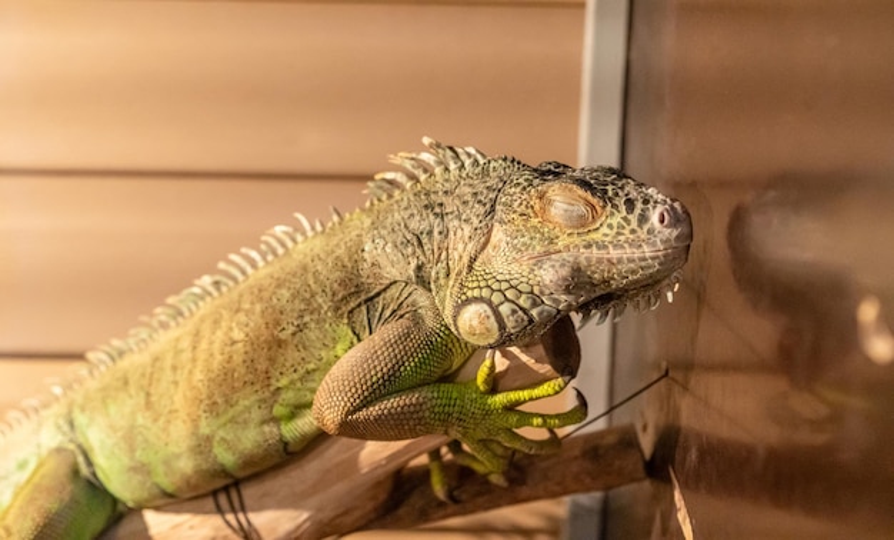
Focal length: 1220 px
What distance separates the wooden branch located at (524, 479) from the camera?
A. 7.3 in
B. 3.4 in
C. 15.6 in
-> C. 15.6 in
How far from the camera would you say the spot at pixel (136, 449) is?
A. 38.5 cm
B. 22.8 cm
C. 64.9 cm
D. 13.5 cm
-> A. 38.5 cm
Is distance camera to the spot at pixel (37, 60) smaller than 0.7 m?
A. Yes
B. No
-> A. Yes
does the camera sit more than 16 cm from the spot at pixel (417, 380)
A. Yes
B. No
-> A. Yes
